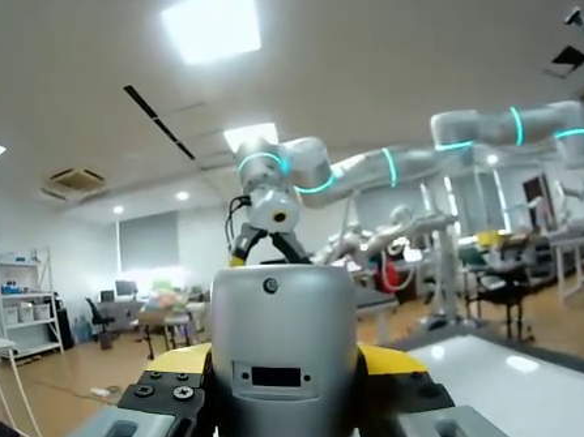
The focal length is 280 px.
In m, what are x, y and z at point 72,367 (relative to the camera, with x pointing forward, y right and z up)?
(2.272, -2.773, -1.841)

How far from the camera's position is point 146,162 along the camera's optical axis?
130.15 inches

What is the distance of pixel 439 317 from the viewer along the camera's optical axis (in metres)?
2.102

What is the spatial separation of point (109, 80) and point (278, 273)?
2.493 m

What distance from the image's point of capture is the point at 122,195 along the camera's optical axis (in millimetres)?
3955

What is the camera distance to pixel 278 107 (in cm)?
278.4

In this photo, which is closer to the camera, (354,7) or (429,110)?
(354,7)

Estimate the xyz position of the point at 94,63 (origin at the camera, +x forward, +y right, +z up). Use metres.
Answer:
(1.449, -1.485, 1.199)

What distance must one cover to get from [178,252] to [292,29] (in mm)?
4163

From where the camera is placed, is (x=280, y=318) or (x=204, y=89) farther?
(x=204, y=89)

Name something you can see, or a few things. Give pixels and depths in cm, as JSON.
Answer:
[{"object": "inspection probe", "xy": [282, 299], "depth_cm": 7.8}]

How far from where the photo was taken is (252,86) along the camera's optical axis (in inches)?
92.55

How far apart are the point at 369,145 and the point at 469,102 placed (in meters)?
1.702

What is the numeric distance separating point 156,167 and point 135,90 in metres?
1.728

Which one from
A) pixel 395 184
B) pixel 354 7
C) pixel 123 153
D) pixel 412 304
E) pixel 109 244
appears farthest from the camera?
pixel 109 244

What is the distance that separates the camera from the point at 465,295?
228.3cm

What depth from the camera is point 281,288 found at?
3.09 inches

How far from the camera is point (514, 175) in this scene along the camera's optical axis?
4.058 m
